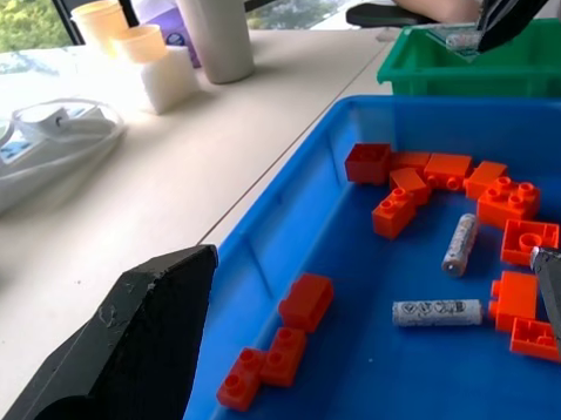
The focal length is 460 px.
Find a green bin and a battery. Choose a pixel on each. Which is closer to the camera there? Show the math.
Green bin: pixel (553, 53), depth: about 41.1 cm
Battery: pixel (423, 312), depth: about 24.5 cm
Comparison: 24.5 < 41.1
Closer to the camera: battery
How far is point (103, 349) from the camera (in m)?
0.061
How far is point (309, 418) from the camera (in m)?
0.218
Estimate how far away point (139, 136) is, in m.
0.519
